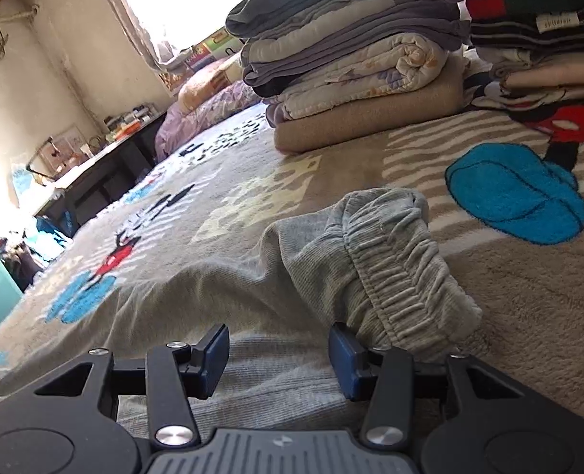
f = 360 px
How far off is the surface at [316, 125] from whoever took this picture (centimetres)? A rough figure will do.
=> 42
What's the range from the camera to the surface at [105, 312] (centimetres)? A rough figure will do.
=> 28
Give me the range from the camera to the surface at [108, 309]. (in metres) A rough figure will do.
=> 0.28
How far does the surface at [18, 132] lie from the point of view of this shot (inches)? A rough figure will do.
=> 67
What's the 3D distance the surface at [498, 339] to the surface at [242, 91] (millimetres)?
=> 1397
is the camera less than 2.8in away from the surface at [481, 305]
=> no
